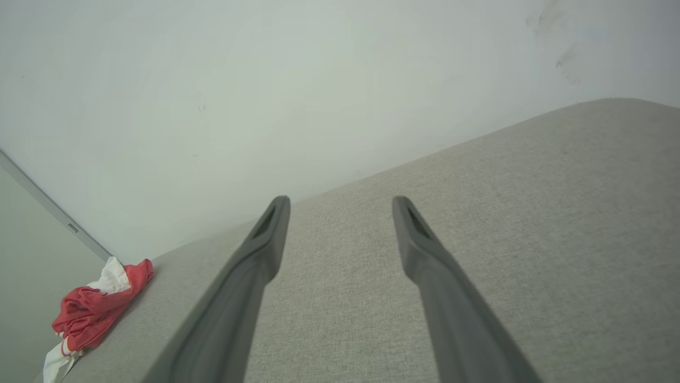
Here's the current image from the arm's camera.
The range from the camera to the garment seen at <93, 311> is 40 centimeters.
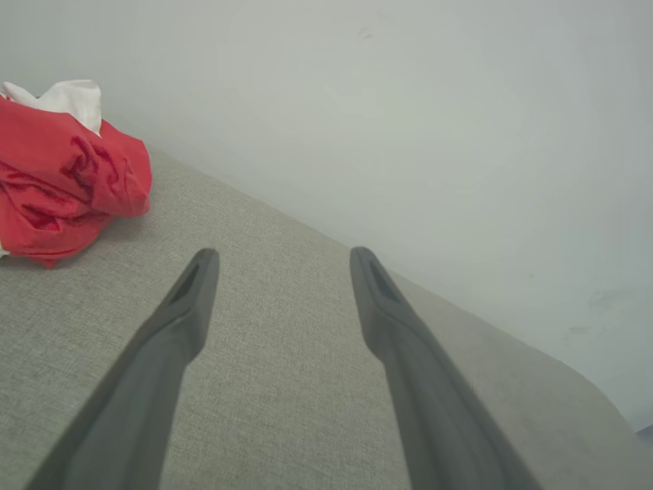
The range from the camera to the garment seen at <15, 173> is 19 centimeters.
